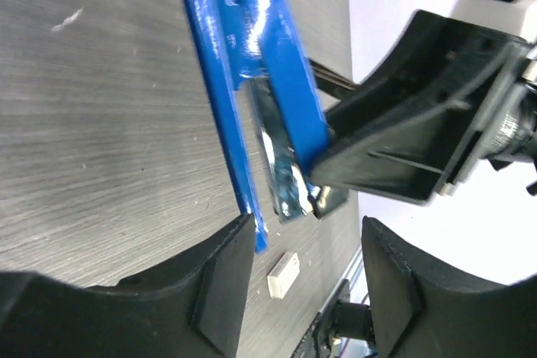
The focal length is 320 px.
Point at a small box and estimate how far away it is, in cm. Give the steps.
Location: (285, 272)
Edges: (270, 295), (296, 254)
Apparent span = sqrt((296 - 270)^2 + (295 - 254)^2) = 49 px
Actual span: about 6.0 cm
Distance = focal length * actual span / apparent span = 320 * 6.0 / 49 = 39.2 cm
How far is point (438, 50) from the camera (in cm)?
19.2
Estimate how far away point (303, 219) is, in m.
0.486
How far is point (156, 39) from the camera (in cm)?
23.2
